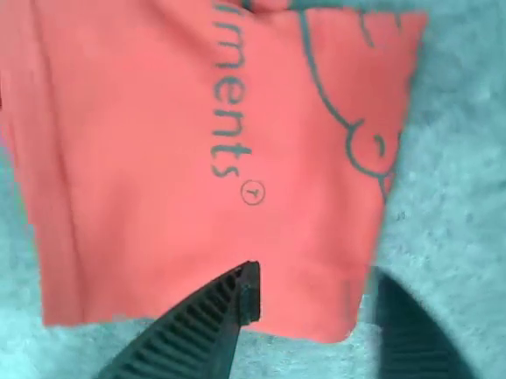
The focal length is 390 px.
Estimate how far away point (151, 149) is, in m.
0.19
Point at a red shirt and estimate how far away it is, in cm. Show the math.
Pixel: (192, 158)
Edges: (7, 152), (392, 177)
Size in the image = sqrt((392 - 7)**2 + (177 - 152)**2) = 386 px
Physical size ~ 18.7 cm
Distance = focal length * physical size / size in the image = 390 * 18.7 / 386 = 18.9 cm
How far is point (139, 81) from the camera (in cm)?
17.5
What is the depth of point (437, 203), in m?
0.20
